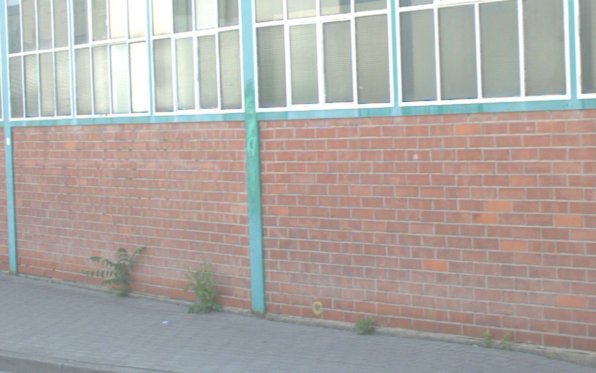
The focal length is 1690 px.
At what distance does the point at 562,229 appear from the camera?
34.5 ft

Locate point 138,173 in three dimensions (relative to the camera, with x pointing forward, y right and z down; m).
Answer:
(14.94, -1.41, -0.12)

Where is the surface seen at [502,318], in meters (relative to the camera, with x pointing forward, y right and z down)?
(11.01, 1.33, 0.85)

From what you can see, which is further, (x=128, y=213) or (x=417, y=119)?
(x=128, y=213)

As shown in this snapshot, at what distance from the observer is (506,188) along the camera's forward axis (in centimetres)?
1086

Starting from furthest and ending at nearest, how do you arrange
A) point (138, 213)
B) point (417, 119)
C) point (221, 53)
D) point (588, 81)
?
point (138, 213) > point (221, 53) > point (417, 119) > point (588, 81)

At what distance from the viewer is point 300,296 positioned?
500 inches

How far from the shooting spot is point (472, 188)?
11.1 meters

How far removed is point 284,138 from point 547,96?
246 cm

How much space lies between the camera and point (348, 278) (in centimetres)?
1226

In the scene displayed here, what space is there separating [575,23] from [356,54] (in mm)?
3109

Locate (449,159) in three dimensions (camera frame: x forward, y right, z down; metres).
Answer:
(11.30, 1.02, -0.18)

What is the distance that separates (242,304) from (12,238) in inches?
196

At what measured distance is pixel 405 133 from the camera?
1166cm

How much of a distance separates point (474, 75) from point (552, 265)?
1.89 m

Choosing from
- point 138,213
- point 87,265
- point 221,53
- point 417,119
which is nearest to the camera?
point 417,119

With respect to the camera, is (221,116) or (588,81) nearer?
(588,81)

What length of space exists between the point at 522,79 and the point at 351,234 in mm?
1725

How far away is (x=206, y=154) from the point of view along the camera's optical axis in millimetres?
13811

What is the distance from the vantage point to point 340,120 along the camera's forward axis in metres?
12.2

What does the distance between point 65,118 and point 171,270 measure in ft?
8.18

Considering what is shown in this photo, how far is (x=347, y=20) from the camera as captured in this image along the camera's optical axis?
43.4 ft

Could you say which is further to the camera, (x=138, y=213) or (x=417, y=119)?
(x=138, y=213)
